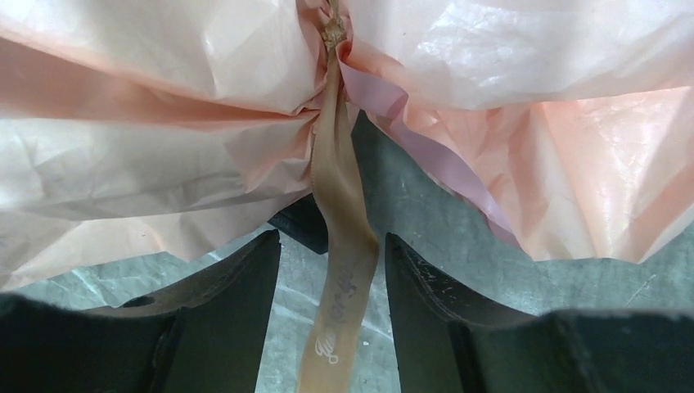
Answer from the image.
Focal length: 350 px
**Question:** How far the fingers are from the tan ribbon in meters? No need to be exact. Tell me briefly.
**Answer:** I estimate 0.03 m.

